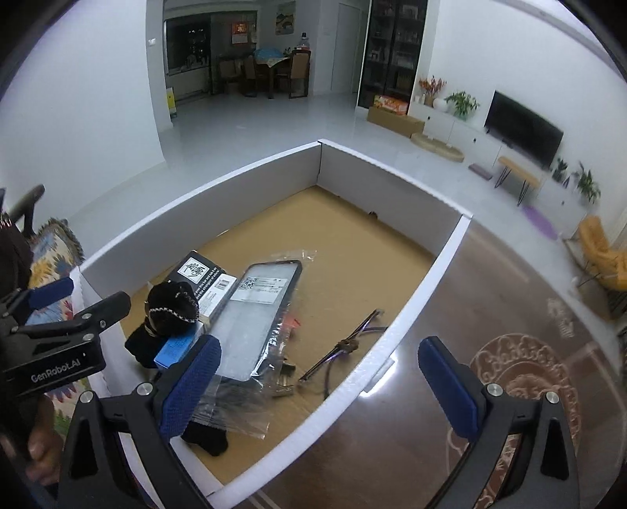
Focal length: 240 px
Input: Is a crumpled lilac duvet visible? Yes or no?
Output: no
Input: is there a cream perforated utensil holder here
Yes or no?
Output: no
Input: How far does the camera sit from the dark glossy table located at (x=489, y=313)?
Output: 0.3 meters
